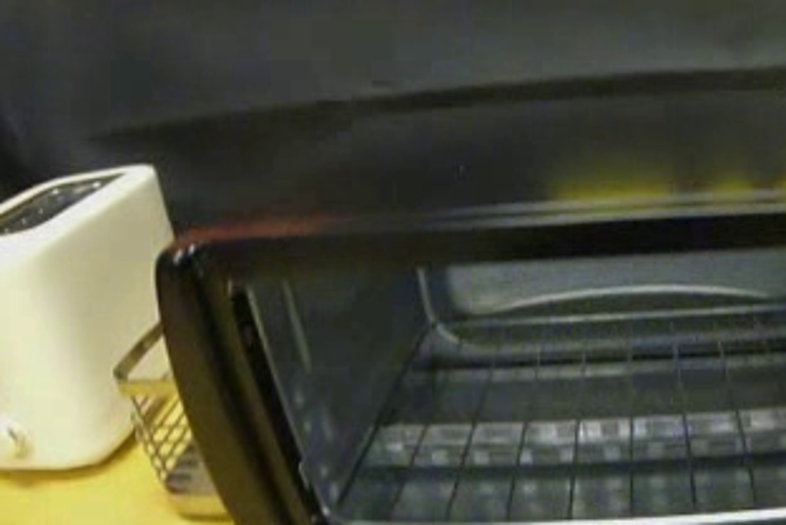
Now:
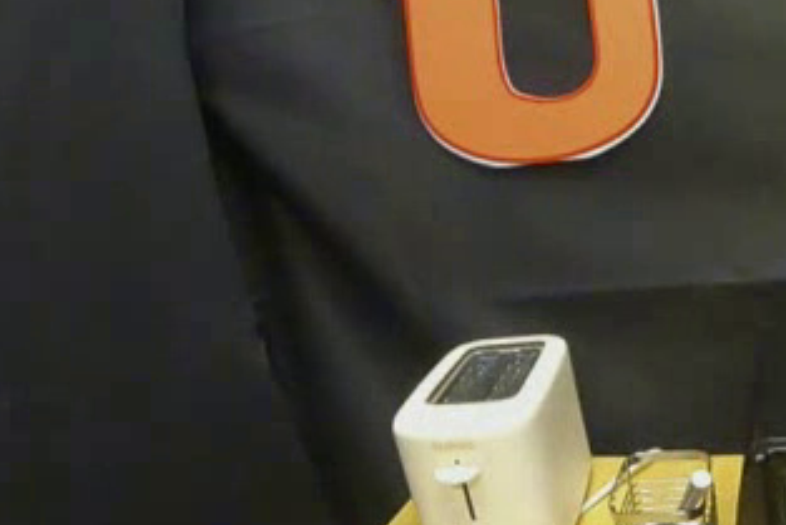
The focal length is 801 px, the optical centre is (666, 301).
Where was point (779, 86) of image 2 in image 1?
out of view
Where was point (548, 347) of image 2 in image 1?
[126, 178]
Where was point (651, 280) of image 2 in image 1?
[280, 97]
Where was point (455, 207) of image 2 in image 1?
[63, 26]
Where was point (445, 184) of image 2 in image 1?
[55, 1]
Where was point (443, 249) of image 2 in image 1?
[47, 78]
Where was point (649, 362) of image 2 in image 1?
[274, 214]
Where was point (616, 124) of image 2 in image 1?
out of view
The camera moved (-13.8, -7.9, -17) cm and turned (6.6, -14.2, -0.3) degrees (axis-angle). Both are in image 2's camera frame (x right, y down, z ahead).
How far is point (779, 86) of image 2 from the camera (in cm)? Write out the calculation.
Same point in image 1: out of view, so can't triangulate
Estimated depth ≈ 72.9 cm
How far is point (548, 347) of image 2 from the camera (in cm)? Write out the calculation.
Same point in image 1: (126, 178)
Lens distortion: too large to triangulate
Estimated depth ≈ 68.0 cm
